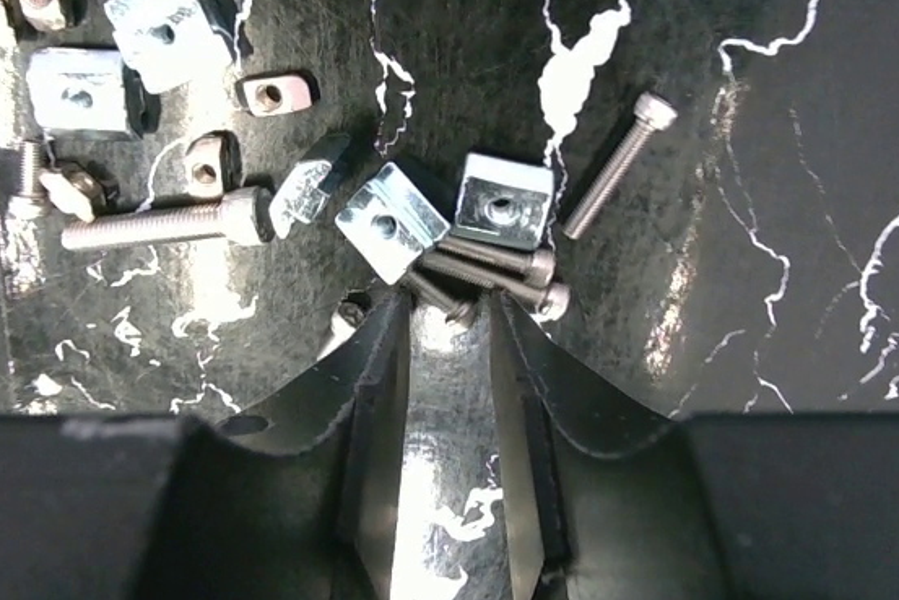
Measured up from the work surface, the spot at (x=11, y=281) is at 0 cm.
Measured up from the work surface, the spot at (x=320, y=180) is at 2 cm.
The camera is 13 cm above the work surface.
